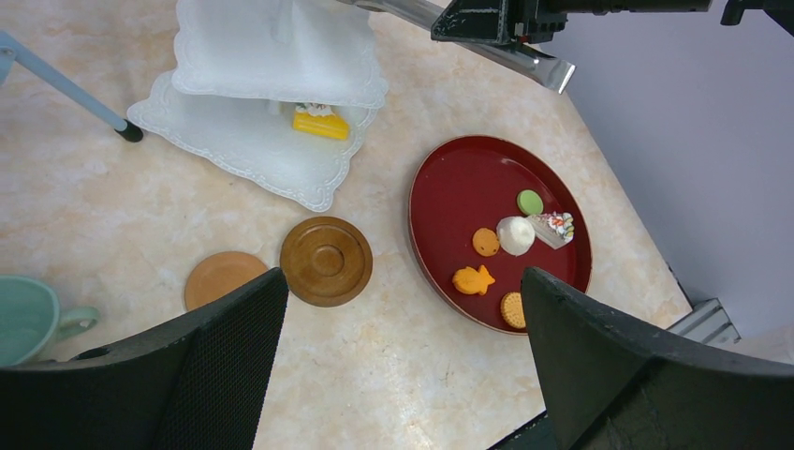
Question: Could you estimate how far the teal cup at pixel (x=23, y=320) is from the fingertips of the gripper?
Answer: It measures 39.0 cm.

